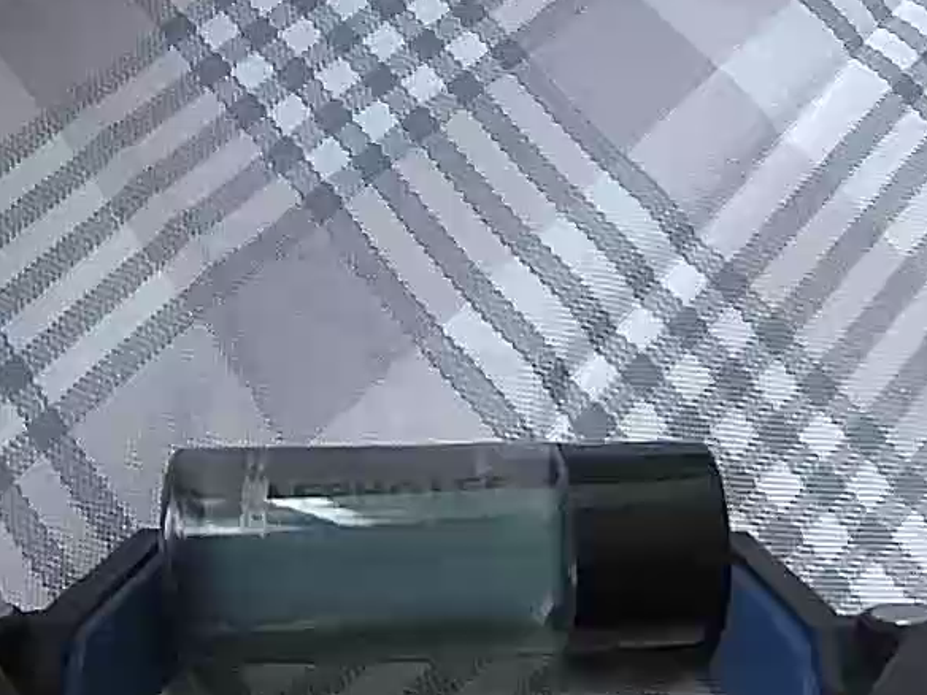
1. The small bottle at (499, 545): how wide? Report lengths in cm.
Best guess: 2.3 cm.
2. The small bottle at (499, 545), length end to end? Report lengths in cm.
Best guess, 6.0 cm.
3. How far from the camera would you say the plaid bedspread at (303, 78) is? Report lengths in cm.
It's about 18.9 cm away.
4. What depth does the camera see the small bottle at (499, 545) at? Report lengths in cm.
Around 12.2 cm.
